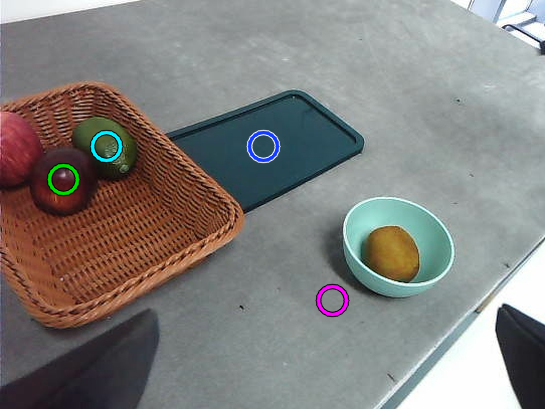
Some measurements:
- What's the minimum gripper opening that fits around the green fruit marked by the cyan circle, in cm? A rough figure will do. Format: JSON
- {"value_cm": 5}
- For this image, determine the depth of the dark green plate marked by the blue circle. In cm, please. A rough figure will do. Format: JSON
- {"value_cm": 62}
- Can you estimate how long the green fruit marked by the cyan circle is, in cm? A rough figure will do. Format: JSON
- {"value_cm": 7}
